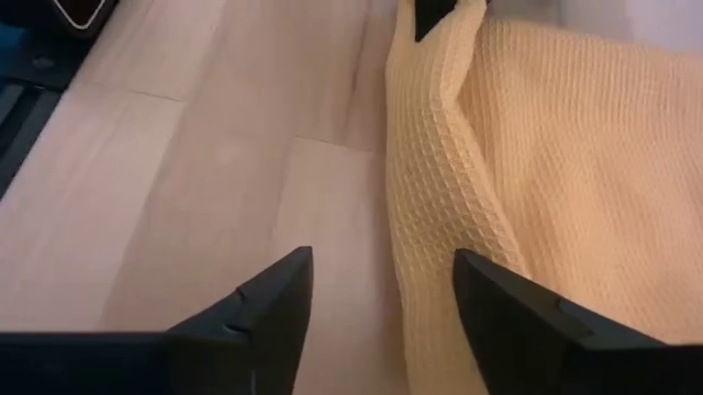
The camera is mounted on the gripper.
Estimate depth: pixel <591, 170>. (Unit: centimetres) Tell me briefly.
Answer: Pixel <591, 170> has a depth from the camera of 16 centimetres.
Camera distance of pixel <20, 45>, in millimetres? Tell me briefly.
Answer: The z-distance from the camera to pixel <20, 45> is 138 millimetres.
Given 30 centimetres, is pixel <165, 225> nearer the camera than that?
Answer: Yes
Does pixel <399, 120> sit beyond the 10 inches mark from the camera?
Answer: No
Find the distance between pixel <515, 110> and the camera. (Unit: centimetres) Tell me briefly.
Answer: The depth of pixel <515, 110> is 17 centimetres.
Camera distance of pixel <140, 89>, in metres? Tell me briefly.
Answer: Along the camera's viewing axis, pixel <140, 89> is 0.14 metres out.
